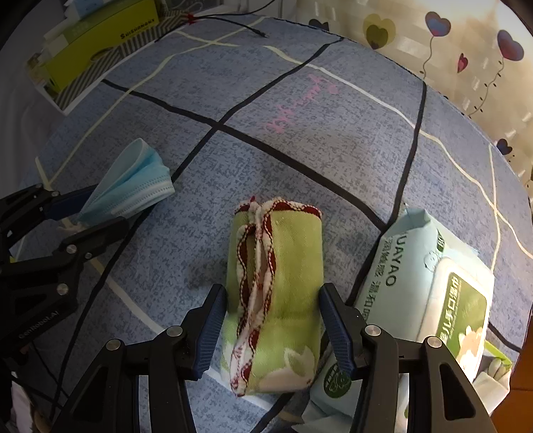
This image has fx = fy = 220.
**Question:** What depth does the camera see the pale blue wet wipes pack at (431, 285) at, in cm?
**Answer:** 8.2 cm.

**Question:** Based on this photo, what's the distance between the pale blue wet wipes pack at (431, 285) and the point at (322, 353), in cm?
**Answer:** It comes to 8.1 cm.

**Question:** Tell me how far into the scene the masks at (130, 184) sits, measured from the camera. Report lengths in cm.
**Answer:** About 13.4 cm.

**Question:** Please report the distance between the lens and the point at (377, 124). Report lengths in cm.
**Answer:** Depth: 19.4 cm.

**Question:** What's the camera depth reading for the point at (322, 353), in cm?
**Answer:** I'd estimate 11.8 cm.

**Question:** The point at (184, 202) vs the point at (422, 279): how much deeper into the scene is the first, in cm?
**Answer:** The point at (184, 202) is farther by 6.8 cm.

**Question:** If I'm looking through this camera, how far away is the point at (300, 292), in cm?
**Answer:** The depth is 10.9 cm.

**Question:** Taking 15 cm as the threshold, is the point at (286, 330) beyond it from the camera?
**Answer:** Nope.

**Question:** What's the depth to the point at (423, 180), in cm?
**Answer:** About 17.3 cm from the camera.

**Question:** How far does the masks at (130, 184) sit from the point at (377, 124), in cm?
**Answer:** It comes to 23.3 cm.

